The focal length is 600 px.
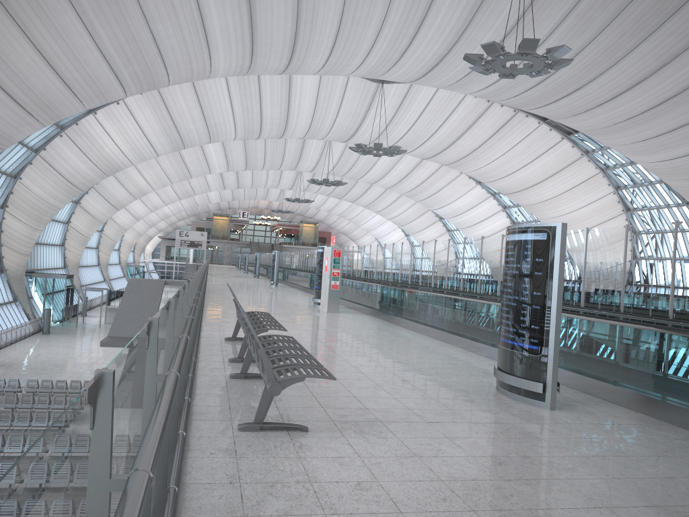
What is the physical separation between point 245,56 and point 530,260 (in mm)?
25059

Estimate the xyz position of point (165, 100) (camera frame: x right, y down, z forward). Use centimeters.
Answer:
(-1204, -1059, 4007)

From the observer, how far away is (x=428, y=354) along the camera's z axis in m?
9.43

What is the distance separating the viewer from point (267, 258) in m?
64.2

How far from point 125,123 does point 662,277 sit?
38.9 metres

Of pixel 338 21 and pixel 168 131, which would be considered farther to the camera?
pixel 168 131

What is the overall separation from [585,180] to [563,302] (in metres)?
41.4

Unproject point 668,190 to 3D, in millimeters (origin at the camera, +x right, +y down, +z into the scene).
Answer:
(23590, -4973, 43447)

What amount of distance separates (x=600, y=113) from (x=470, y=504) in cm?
3411

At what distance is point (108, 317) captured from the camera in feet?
159

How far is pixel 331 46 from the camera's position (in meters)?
28.4

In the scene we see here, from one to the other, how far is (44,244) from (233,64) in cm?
3233

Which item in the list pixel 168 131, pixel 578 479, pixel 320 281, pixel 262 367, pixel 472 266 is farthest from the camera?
pixel 168 131

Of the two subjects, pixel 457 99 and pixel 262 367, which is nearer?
pixel 262 367

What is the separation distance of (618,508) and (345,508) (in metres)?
1.61

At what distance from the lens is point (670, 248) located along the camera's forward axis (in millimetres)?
8055

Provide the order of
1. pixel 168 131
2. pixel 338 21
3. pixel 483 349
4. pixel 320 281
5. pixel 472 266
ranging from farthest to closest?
pixel 168 131
pixel 338 21
pixel 320 281
pixel 472 266
pixel 483 349

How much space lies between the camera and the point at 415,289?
43.5 ft

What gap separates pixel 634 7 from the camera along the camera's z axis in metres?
26.0

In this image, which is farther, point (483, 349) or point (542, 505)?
point (483, 349)

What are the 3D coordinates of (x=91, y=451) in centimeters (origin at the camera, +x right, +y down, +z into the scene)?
(-45, 34, 106)

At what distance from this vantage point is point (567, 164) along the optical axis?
155 ft

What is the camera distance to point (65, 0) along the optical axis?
22.1 meters
